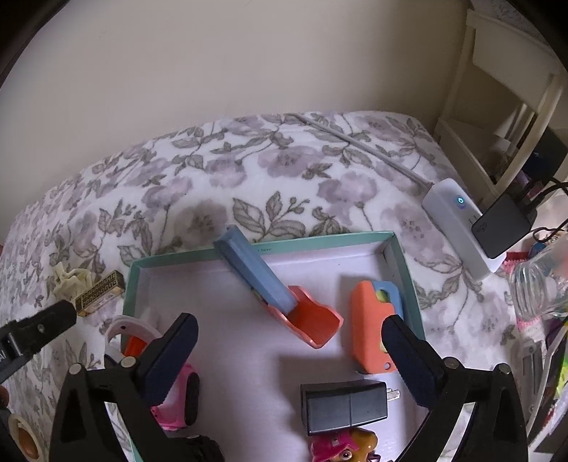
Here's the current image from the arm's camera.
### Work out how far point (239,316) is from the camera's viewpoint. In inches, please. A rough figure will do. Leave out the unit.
6

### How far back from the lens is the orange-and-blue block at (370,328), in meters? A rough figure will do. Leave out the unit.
0.13

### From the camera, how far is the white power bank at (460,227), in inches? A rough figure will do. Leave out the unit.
7

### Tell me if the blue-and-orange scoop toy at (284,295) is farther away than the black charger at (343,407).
yes

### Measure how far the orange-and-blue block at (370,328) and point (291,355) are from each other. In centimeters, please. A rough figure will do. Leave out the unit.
6

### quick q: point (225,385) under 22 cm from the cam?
yes

